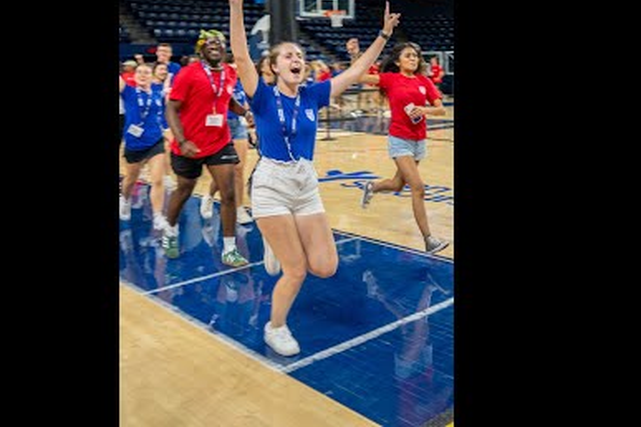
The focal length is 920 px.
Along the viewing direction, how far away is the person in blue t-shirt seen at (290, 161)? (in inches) The depth of the person in blue t-shirt seen at (290, 161) is 191.9in.
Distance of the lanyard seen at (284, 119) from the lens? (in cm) The lanyard seen at (284, 119) appears at a camera distance of 493.6cm.
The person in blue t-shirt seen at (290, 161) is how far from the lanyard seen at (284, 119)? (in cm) The segment joining the lanyard seen at (284, 119) and the person in blue t-shirt seen at (290, 161) has a length of 23.1cm.
